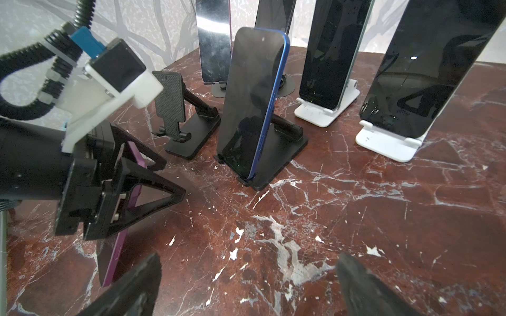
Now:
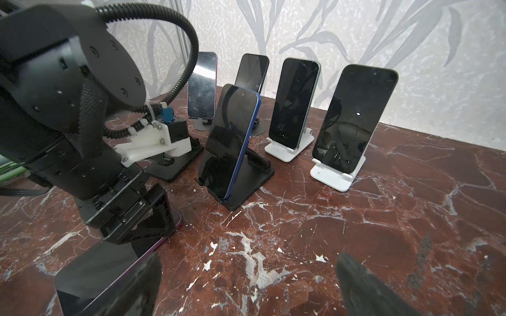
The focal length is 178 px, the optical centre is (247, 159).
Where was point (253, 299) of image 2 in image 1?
[287, 296]
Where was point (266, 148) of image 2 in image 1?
[296, 112]
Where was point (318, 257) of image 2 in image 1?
[369, 250]
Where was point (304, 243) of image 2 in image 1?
[350, 231]
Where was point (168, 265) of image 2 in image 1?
[192, 252]
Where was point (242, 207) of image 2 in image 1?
[270, 186]
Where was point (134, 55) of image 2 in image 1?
[141, 17]
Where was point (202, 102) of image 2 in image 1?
[217, 63]
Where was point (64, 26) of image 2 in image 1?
out of view
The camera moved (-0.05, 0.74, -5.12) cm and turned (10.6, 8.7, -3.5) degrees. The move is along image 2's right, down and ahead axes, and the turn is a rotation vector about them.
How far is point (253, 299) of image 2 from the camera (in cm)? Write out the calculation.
Match in image 1: (287, 296)
Lens distortion: small, but non-square pixels can throw off triangulation
Estimated depth ≈ 19.7 cm
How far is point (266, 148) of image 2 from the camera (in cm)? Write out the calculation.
Match in image 1: (296, 112)
Lens distortion: small
Corrected for the turn = (296, 112) rotated by (-10.6, -8.7, 3.5) degrees = (268, 149)
Disparity in x = 268 - 266 = 2 px, too small to triangulate
Estimated depth ≈ 39.0 cm
